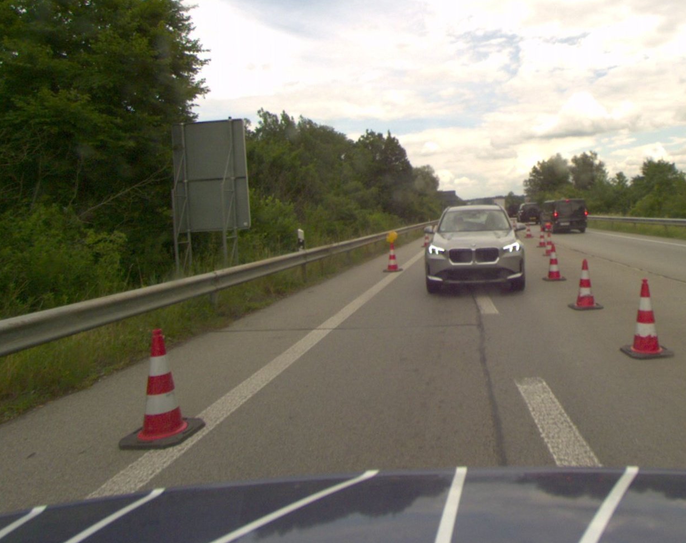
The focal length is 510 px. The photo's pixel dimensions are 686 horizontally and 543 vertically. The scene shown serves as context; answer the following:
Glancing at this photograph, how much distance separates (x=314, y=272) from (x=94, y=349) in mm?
7649

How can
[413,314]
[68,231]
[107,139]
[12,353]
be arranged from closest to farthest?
1. [12,353]
2. [413,314]
3. [68,231]
4. [107,139]

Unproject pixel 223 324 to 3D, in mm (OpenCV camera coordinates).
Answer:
(-1689, 770, 8559)

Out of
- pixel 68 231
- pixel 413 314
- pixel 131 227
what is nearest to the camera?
pixel 413 314

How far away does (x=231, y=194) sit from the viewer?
11.7m

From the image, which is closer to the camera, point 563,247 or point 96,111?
point 96,111

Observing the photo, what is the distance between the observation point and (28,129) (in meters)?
10.4

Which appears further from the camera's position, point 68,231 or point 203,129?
point 203,129

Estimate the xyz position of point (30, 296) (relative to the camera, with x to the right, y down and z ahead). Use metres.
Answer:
(-4.64, 0.30, 9.32)

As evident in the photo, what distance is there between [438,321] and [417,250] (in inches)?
541

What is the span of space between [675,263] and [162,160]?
13.7m

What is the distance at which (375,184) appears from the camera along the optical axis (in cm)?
4356

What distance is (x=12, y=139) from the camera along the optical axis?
1151 cm

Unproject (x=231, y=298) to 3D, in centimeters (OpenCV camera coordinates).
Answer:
(-173, 41, 927)

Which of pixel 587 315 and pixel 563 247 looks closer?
pixel 587 315

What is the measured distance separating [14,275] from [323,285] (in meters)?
5.63

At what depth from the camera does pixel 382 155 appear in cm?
4437

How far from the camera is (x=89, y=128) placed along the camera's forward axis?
34.3ft

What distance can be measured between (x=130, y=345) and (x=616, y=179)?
7463cm

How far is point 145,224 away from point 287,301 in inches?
193

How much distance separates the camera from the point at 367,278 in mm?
13101

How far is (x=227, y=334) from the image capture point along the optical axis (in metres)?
7.84

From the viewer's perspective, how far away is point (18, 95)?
11.5m
